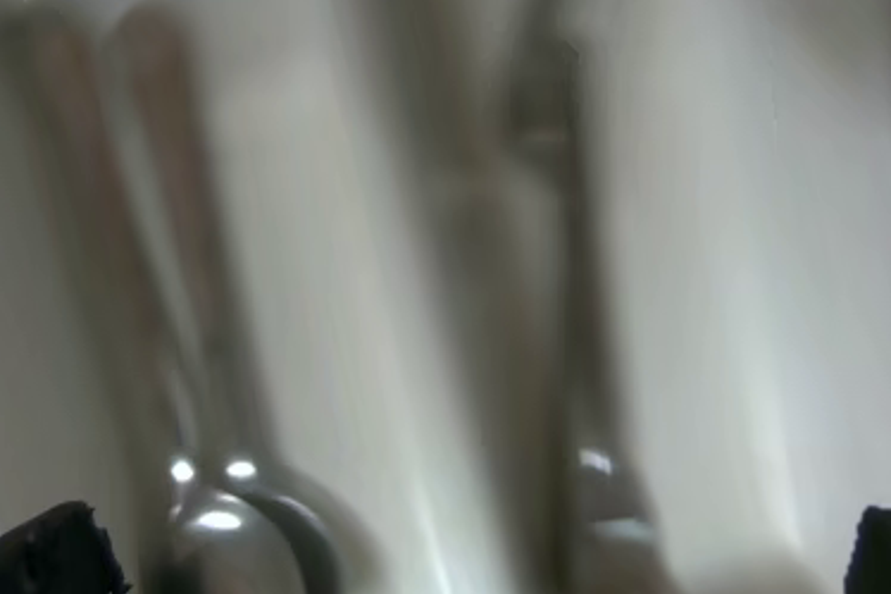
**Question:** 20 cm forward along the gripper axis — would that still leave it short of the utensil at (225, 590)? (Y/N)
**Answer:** N.

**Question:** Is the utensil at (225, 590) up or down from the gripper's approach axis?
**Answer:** down

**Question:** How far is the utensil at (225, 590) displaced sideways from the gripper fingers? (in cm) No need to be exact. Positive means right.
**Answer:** -7

